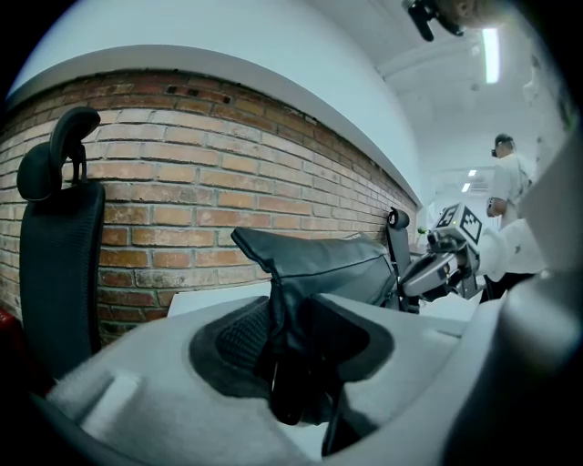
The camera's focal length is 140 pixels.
The depth at the bag @ (320, 260) is five inches.
The vector from the surface at (400, 202) to the bag @ (320, 260) has a length of sixty-nine inches.
Looking through the camera, the surface at (234, 171) is about fifteen inches away.
The estimated depth of the surface at (300, 152) from the camera is twenty inches.
The surface at (239, 214) appears at a camera distance of sixteen inches.
The estimated depth of the surface at (276, 125) from the camera is eighteen inches.
